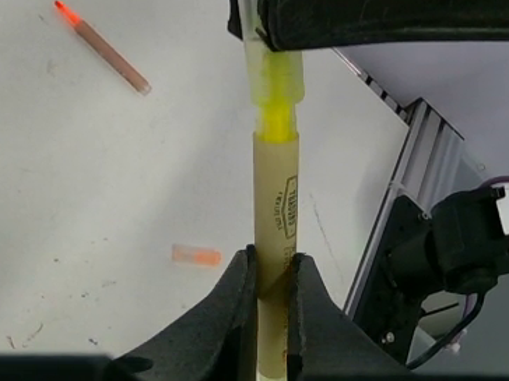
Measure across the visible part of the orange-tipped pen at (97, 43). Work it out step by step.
Actual span ≈ 10.7 cm
Endpoints: (55, 2), (148, 91)
Span in pixels = √((148 - 55)² + (91 - 2)²) = 129 px
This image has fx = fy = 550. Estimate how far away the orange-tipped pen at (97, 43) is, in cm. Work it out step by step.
Distance from the camera = focal length · actual span / span in pixels = 550 · 10.7 / 129 = 45.6 cm
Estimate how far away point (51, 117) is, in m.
0.427
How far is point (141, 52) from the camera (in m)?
0.507
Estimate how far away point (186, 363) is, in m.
0.078
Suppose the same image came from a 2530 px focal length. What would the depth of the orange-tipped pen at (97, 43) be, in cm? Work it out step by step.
Distance from the camera = focal length · actual span / span in pixels = 2530 · 10.7 / 129 = 209.9 cm
